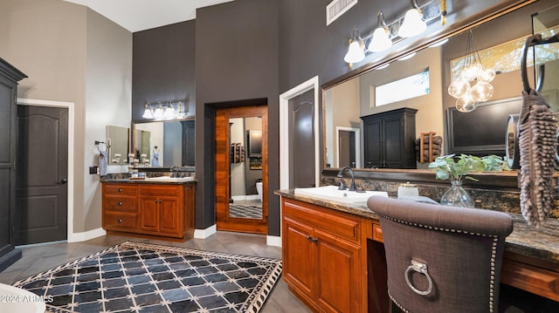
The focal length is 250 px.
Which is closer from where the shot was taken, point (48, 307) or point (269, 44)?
point (48, 307)

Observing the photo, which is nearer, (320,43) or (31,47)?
(320,43)

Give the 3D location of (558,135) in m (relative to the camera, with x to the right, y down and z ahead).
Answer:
(1.03, -0.08, 0.92)

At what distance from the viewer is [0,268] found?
2664 mm

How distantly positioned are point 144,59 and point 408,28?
182 inches

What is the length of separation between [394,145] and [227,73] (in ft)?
9.28

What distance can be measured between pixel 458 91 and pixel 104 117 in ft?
15.8

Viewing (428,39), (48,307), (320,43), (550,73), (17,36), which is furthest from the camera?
(17,36)

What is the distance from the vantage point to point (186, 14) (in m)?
4.21

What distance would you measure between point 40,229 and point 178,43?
361 centimetres

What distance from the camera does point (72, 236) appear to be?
12.2ft

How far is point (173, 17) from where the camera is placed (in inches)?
169

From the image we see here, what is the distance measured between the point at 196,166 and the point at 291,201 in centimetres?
231

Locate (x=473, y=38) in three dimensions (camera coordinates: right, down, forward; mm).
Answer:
(1069, -649, 1367)

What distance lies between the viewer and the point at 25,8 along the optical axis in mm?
3555

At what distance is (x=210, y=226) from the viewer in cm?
398

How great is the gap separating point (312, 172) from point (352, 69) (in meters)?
1.23

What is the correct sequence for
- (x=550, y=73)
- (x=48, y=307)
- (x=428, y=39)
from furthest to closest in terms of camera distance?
(x=48, y=307), (x=428, y=39), (x=550, y=73)

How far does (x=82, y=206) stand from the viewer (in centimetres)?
379

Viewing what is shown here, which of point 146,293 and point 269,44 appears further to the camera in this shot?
point 269,44

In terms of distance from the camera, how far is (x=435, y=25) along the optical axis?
1.55m

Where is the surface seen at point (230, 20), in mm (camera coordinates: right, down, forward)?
(-762, -2104, 3838)

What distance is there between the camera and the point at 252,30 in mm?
3711
